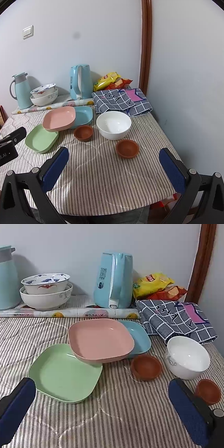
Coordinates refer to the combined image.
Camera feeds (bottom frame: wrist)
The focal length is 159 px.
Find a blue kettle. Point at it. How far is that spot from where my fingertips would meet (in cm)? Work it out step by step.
Where the fingertips would meet: at (102, 373), depth: about 13.1 cm
Blue kettle: at (114, 283), depth: about 45.7 cm
Forward = object depth - fingertip depth = 45.7 - 13.1 = 32.6 cm
Right of the fingertips: about 3.6 cm
Down from the fingertips: about -18.2 cm
Distance = sqrt(forward^2 + right^2 + down^2) = sqrt(32.6^2 + 3.6^2 + (-18.2)^2) = 37.5 cm
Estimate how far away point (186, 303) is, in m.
0.563
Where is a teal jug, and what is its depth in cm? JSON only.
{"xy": [2, 278], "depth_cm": 46.4}
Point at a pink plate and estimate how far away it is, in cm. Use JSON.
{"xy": [101, 340], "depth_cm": 38.8}
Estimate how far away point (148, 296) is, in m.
0.610
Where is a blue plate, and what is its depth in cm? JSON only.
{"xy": [140, 336], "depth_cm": 44.8}
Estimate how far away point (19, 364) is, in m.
0.344
